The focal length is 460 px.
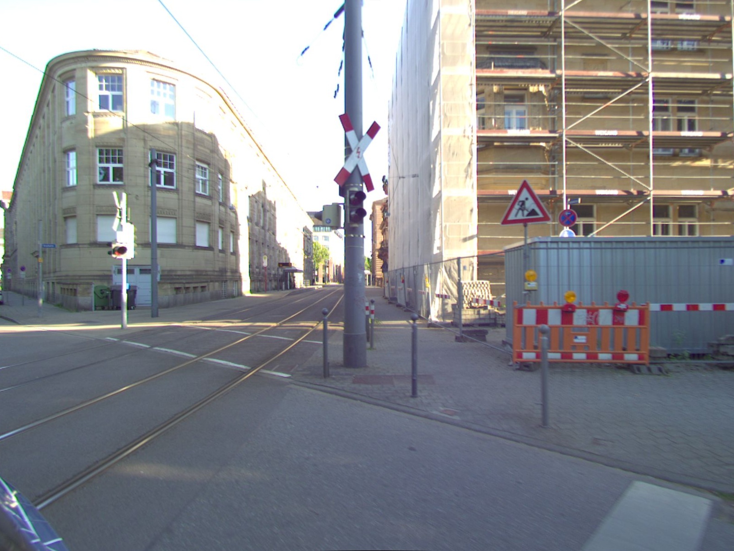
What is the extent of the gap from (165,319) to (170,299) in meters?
5.78

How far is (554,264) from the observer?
317 inches

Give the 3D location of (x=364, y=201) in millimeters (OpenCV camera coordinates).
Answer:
(-38, -1211, 7675)

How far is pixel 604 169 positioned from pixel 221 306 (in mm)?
24564

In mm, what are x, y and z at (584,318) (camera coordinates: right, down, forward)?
(3497, 670, 7274)

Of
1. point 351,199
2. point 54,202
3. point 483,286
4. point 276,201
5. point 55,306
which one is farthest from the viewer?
point 276,201

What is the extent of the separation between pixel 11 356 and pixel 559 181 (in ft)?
56.4

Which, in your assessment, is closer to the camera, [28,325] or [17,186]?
[28,325]

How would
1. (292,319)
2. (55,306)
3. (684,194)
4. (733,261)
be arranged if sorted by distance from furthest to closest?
(55,306) → (292,319) → (684,194) → (733,261)

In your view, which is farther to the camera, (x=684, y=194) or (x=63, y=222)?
(x=63, y=222)

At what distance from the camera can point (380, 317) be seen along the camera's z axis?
19730 millimetres

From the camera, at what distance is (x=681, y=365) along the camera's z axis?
790 centimetres

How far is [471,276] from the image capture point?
602 inches

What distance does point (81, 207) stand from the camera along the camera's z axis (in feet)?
97.0

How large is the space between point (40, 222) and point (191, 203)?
19158 millimetres

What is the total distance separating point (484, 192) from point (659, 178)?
269 inches

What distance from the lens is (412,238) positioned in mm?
21633

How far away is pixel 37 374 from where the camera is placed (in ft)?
25.4

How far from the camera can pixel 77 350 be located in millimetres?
10545

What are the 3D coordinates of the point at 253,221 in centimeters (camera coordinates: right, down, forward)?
(-1179, -552, 4806)

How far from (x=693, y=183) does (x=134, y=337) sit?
66.2 ft

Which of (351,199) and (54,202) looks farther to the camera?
(54,202)

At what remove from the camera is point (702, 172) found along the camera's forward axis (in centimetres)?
1720
